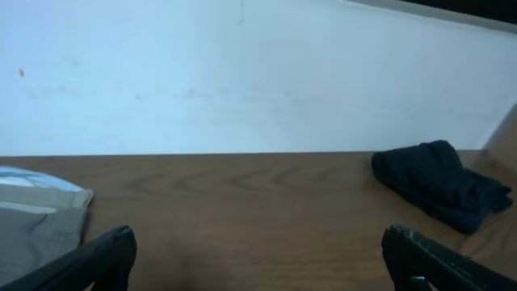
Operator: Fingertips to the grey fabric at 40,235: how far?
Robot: 37.0 cm
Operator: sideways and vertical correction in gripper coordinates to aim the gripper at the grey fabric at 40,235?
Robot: 27.8 cm to the left and 17.4 cm down
